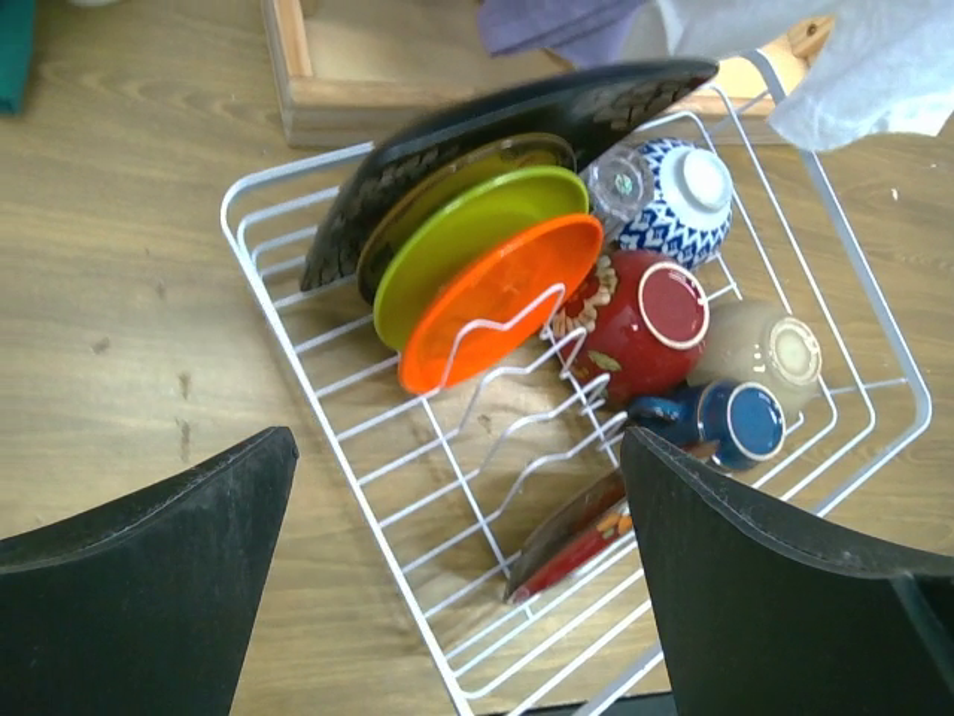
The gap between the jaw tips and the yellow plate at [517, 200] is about 21.7 cm.
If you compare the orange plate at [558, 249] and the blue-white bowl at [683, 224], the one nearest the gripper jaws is the orange plate.
